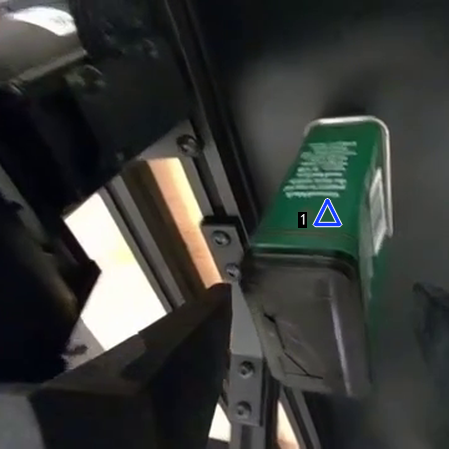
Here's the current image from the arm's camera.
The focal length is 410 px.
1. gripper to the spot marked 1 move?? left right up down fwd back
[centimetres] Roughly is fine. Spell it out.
right zero centimetres / up two centimetres / forward zero centimetres
